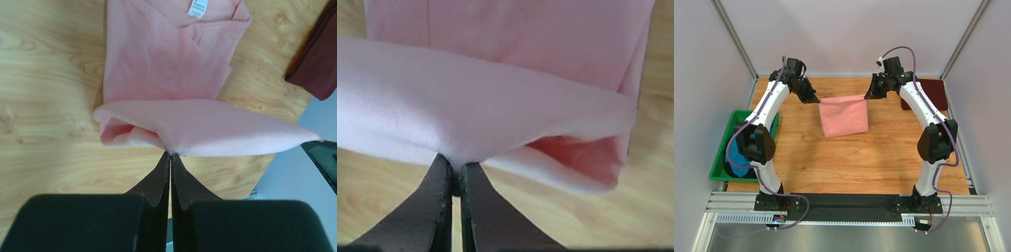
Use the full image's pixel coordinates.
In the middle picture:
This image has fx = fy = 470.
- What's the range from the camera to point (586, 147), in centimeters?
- 32.1 cm
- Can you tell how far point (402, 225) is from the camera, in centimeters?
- 8.6 cm
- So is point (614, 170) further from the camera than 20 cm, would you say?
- Yes
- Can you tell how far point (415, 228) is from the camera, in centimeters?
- 8.4 cm
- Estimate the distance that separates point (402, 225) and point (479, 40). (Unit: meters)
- 0.277 m
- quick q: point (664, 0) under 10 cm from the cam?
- No
